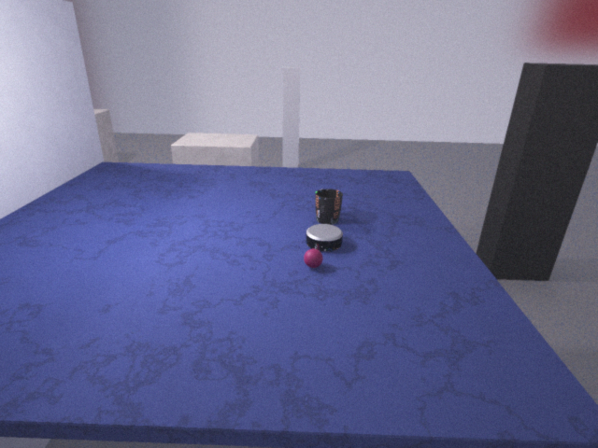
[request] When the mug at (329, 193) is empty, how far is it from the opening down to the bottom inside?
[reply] 0.074 m
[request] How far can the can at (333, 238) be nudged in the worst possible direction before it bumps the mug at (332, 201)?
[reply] 0.063 m
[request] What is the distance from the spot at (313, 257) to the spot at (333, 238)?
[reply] 0.094 m
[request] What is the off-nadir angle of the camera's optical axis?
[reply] 65°
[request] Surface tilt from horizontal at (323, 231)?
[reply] 0°
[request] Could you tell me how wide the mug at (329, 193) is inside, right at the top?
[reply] 0.066 m
